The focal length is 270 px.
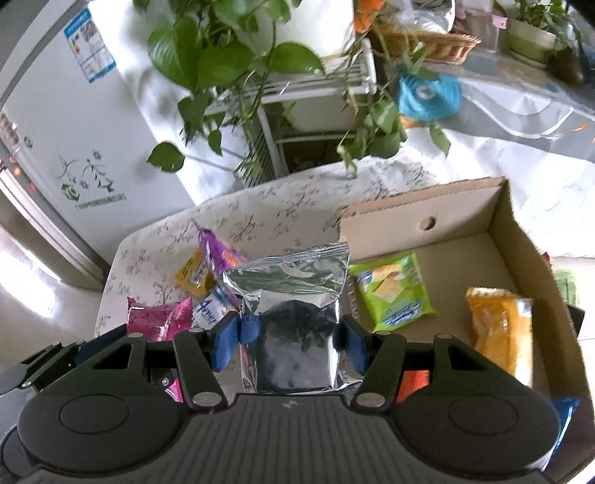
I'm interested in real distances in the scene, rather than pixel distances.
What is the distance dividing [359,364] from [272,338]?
0.142ft

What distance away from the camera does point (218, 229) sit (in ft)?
1.34

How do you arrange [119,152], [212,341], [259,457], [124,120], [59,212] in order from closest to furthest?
[259,457], [212,341], [124,120], [119,152], [59,212]

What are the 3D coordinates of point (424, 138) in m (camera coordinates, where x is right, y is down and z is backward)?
(0.229, -0.195, -0.398)

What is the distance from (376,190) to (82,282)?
977 millimetres

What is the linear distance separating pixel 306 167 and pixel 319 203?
48.9 centimetres

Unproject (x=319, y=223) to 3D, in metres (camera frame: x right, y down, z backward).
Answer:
(0.040, -0.041, -0.365)

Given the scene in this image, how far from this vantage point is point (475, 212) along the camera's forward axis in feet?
0.80

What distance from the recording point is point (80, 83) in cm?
25.4

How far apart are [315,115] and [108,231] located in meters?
0.57

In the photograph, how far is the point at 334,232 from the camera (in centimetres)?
34.7

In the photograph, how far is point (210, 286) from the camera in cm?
32.7

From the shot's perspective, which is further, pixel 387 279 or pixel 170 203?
pixel 170 203

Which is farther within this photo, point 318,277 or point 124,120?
point 124,120

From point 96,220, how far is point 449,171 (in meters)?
0.77

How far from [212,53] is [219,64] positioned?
0.01 metres

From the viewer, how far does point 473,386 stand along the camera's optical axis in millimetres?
53

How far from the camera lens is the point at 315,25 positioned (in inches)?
9.88

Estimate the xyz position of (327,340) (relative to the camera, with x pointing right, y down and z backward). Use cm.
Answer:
(1.7, 3.9, -12.0)

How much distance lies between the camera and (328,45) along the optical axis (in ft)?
0.92

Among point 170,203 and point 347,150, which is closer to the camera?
point 347,150

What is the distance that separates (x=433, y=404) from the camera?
0.166 feet

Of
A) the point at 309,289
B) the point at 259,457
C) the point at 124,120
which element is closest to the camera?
the point at 259,457
